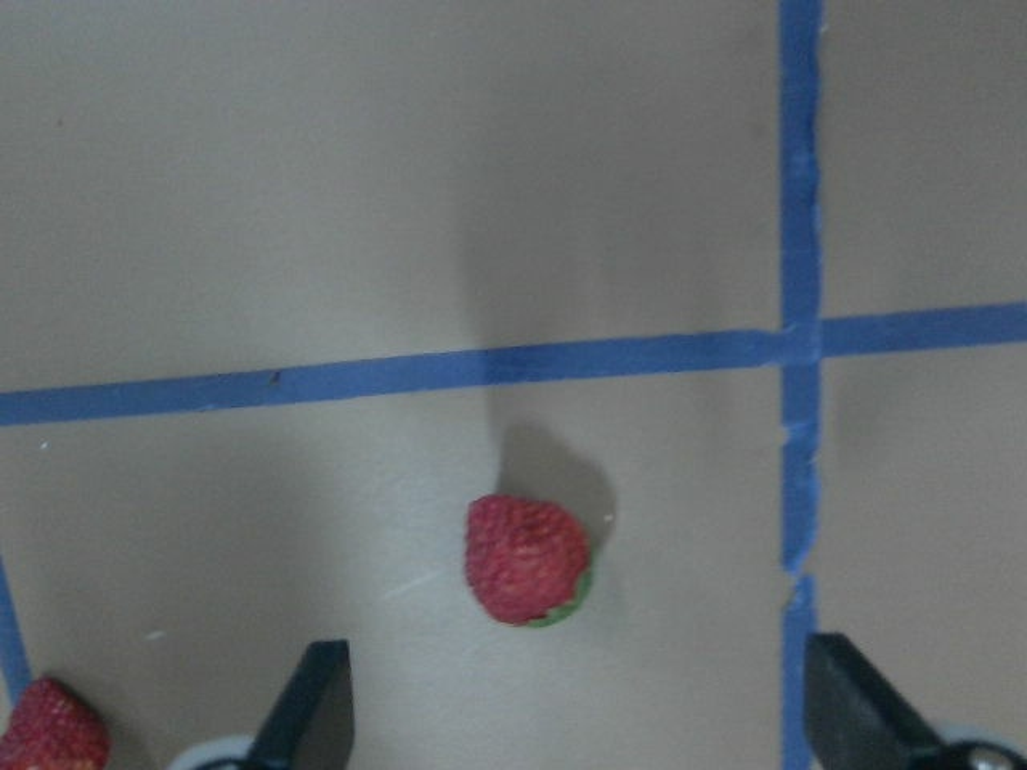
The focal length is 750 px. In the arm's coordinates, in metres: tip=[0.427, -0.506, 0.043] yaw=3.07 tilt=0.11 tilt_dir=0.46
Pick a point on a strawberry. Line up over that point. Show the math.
Strawberry: at (525, 565)
Where the gripper would land: (575, 613)
Gap right in the picture ≈ -0.011 m
Gap up in the picture ≈ 0.014 m
Picture right, in the arm's axes = (cos(yaw), sin(yaw)) = (cos(3.07), sin(3.07)) = (-0.997, 0.072)
Picture up, in the arm's axes = (-sin(yaw), cos(yaw)) = (-0.072, -0.997)
Move = gap right * picture right + gap up * picture up = -0.011 * (-0.997, 0.072) + 0.014 * (-0.072, -0.997) = (0.010, -0.015) m
Goal = tip + move = (0.427, -0.506) + (0.010, -0.015) = (0.437, -0.521) m
Length of the move = sqrt(0.010^2 + (-0.015)^2) = 0.018 m
Lined up before moving (within 0.02 m)? 0.018 < 0.02, so yes
